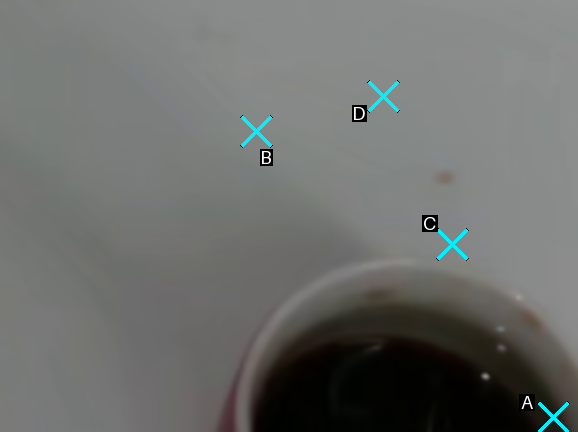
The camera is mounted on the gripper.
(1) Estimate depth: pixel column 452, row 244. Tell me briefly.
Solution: Maybe 14.6 in.
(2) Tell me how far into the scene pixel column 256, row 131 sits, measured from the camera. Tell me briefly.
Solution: Roughly 15.3 in from the viewpoint.
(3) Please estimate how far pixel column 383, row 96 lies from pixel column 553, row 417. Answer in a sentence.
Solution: It comes to 6.2 in.
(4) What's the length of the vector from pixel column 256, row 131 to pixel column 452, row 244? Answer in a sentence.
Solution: The distance is about 3.0 in.
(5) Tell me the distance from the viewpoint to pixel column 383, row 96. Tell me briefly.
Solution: Estimated at 15.7 in.
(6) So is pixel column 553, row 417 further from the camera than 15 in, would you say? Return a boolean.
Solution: False
